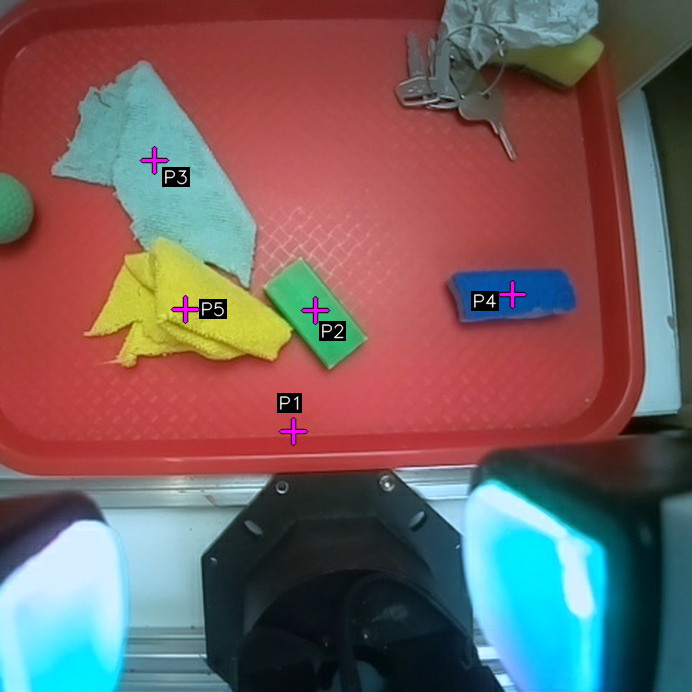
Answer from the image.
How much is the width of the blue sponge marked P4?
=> approx. 29 millimeters
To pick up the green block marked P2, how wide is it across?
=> approx. 28 millimeters
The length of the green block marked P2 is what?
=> approx. 60 millimeters
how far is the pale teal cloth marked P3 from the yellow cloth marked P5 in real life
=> approx. 103 millimeters
